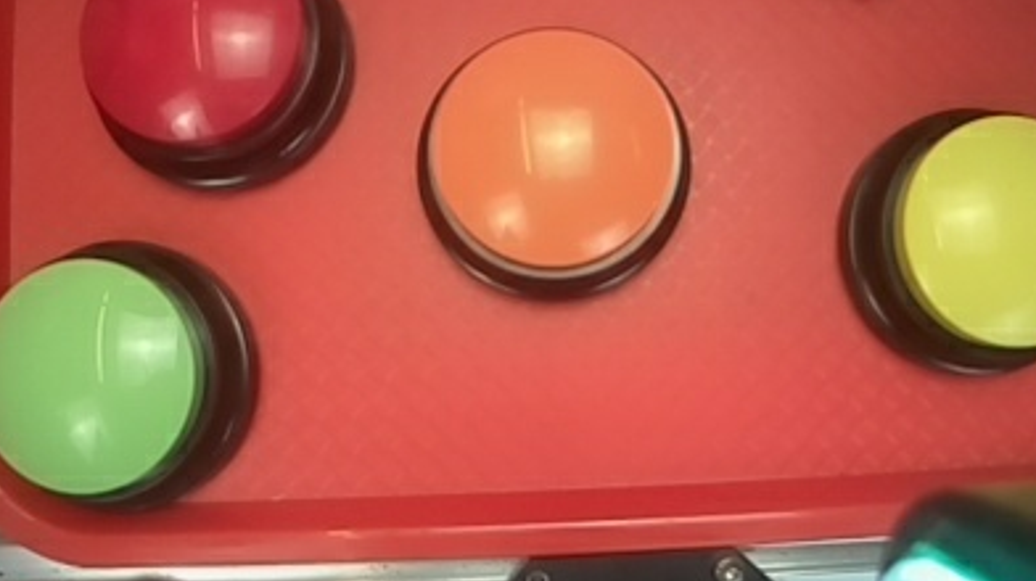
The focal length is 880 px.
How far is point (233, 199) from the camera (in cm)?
28.9
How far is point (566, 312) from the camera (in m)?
0.290
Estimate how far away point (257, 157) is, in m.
0.276
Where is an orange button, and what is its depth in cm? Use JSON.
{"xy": [553, 154], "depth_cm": 25.7}
